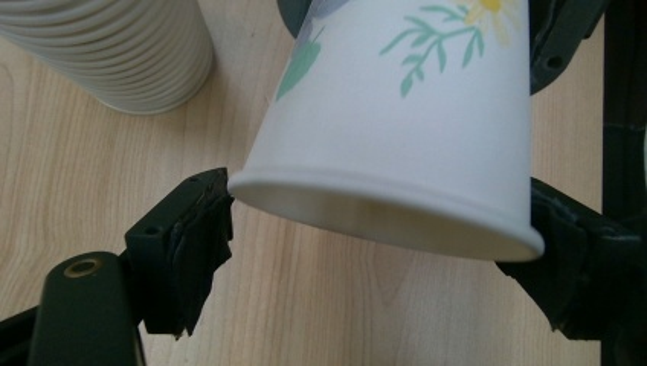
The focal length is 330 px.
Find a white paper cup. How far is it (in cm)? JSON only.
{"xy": [128, 46], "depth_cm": 12.3}
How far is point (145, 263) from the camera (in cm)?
6.4
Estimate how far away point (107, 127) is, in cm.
17.5
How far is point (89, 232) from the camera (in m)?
0.167
